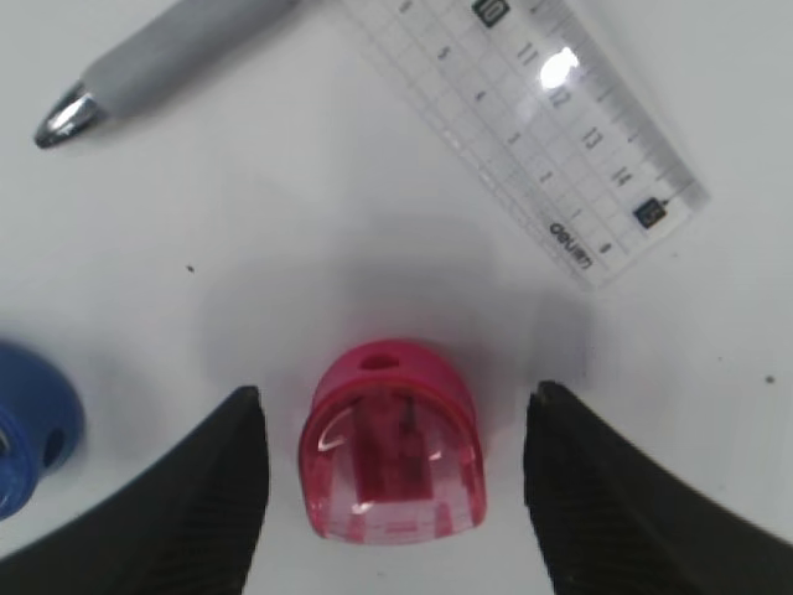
**Question:** Ignore everything else; how wide is the red pencil sharpener at (x=390, y=448)?
**Answer:** Measured across, the red pencil sharpener at (x=390, y=448) comes to 3.5 centimetres.

**Question:** What distance separates the red pencil sharpener at (x=390, y=448) from the camera?
**Answer:** The distance between the lens and the red pencil sharpener at (x=390, y=448) is 12.0 centimetres.

